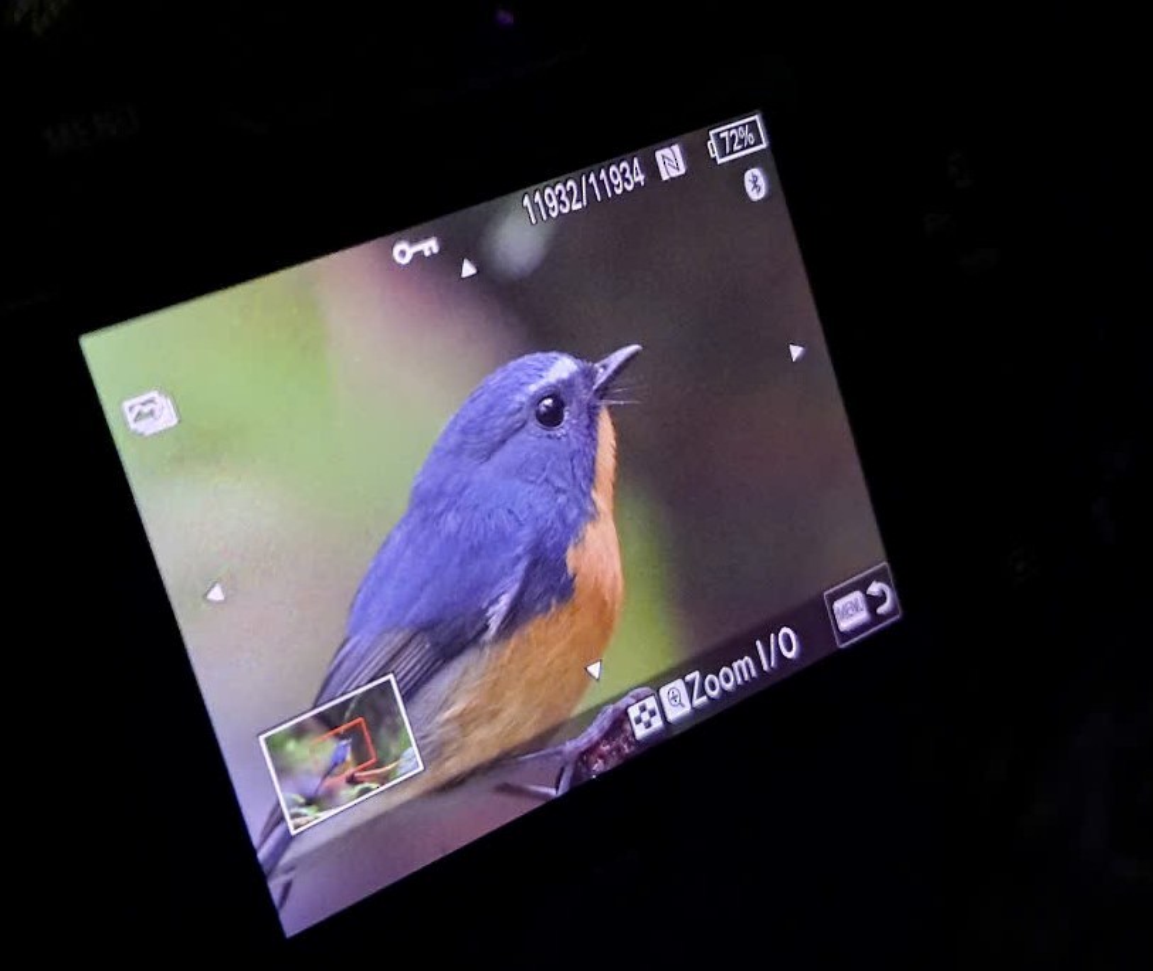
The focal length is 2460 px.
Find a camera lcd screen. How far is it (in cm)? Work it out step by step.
Position in the image: (495, 505)
Opposite edges: (166, 800), (807, 289)
Size in pixels = sqrt((807 - 166)^2 + (800 - 289)^2) = 820 px
True size ≈ 7.4 cm
Distance = focal length * true size / size in pixels = 2460 * 7.4 / 820 = 22.2 cm
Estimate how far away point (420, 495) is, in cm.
22.0
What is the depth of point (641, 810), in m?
0.233
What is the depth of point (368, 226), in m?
0.217
